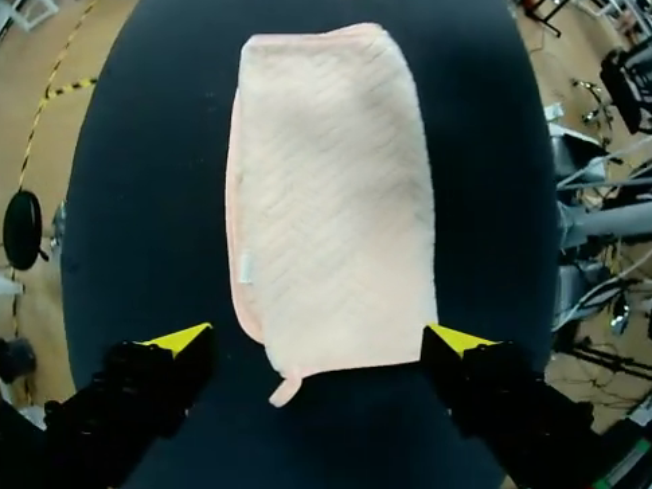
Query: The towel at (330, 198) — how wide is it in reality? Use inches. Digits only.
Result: 8
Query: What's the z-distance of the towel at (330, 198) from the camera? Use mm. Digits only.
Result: 252
